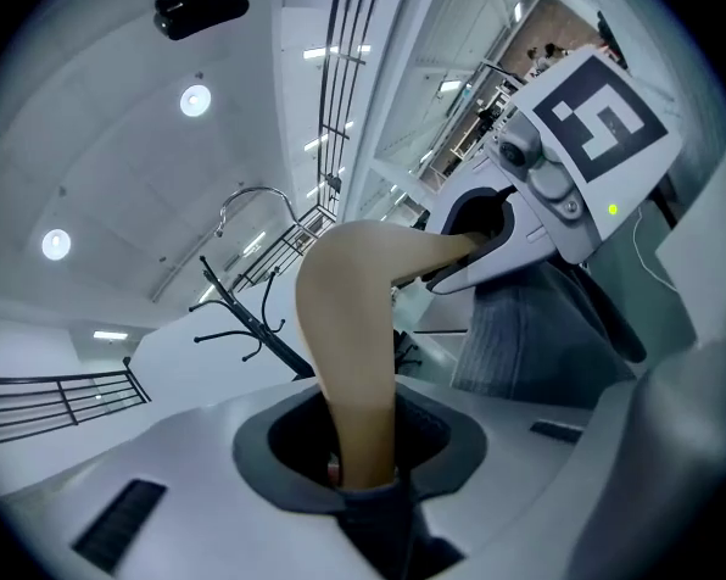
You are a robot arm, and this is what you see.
(1) Would the surface at (x=423, y=241) be farther from the viewpoint than the surface at (x=316, y=346)? (yes/no)
Solution: Yes
(2) Would the surface at (x=253, y=335) be farther from the viewpoint than the surface at (x=286, y=295)? (yes/no)
Solution: No
(3) Would the surface at (x=403, y=351) be farther from the viewpoint than the surface at (x=338, y=239)? (yes/no)
Solution: Yes
(4) If I'm looking through this camera, how far away is the surface at (x=273, y=312)? No need to be exact.
Solution: The distance from the camera to the surface at (x=273, y=312) is 2686 millimeters.
(5) The surface at (x=403, y=351) is how far from the surface at (x=316, y=346)? No need to be exact.
Solution: In the real scene, the surface at (x=316, y=346) and the surface at (x=403, y=351) are separated by 2958 millimeters, point to point.
